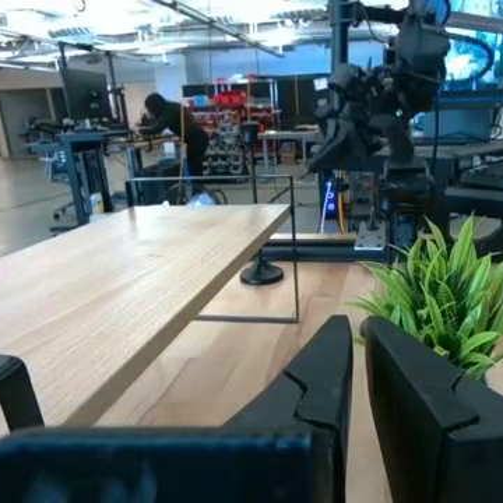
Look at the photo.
> With 70 mm more along my pointing direction, would I still be short of the plant?
yes
> How far is the plant laterally from where the fingertips are? In millimetres, please.
right 69 mm
